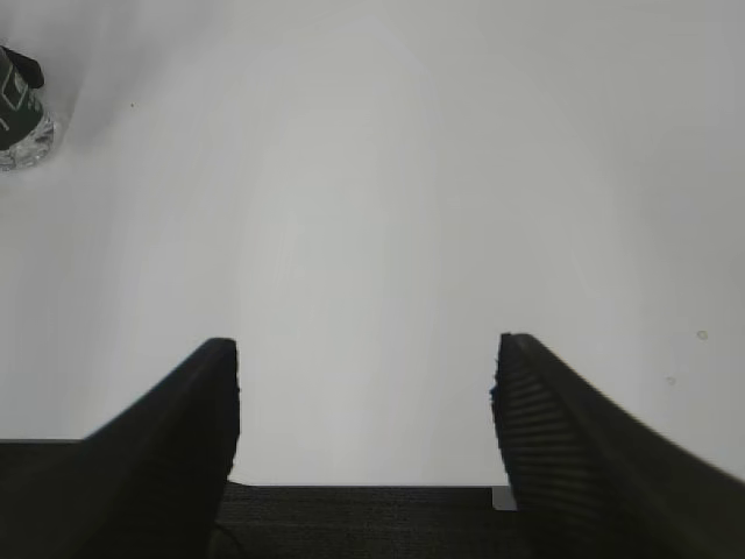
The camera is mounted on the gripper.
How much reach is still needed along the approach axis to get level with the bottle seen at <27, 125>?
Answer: 29.5cm
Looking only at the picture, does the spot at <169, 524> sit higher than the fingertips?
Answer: no
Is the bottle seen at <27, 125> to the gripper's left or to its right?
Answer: left
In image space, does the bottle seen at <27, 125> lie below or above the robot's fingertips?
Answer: above
